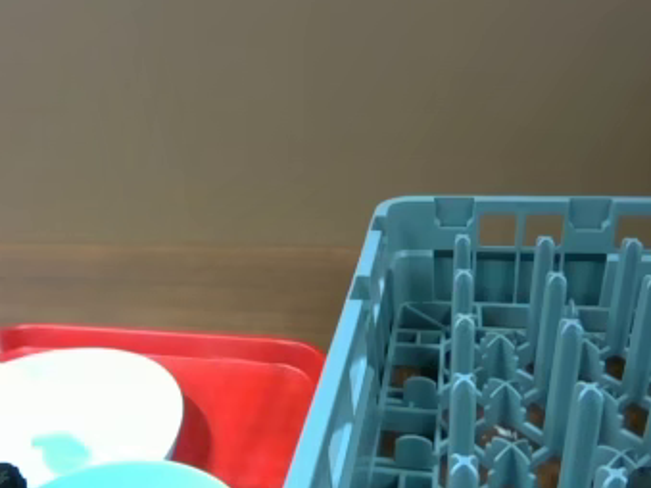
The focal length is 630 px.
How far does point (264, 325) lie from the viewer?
0.508 metres

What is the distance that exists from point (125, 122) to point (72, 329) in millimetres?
239

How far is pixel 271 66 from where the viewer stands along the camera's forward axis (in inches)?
23.07

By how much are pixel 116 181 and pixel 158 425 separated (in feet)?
1.170

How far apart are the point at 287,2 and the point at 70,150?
27.8 centimetres

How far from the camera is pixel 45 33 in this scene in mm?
611

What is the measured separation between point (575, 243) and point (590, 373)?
4.01 inches

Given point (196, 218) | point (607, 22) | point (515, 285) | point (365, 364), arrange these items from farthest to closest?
point (196, 218), point (607, 22), point (515, 285), point (365, 364)

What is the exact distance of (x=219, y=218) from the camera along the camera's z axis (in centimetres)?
65.8

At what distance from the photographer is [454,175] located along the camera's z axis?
598 millimetres

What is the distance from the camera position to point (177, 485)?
0.963 ft

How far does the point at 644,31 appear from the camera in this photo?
1.710ft

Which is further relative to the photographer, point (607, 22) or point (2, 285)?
point (2, 285)

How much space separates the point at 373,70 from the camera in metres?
0.571

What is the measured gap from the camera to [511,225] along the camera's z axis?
47.3cm

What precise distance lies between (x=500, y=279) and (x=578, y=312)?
62 millimetres

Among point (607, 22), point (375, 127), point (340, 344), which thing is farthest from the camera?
point (375, 127)

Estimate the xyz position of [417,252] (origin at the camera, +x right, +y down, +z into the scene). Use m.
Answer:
(0.070, 0.007, 0.470)

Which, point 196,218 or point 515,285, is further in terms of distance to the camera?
point 196,218

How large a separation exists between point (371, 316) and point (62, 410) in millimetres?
221

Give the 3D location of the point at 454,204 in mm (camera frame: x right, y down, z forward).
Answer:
(95, -29, 461)

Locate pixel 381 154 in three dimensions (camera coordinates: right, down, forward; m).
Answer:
(0.054, -0.085, 0.601)

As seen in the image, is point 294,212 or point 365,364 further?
point 294,212
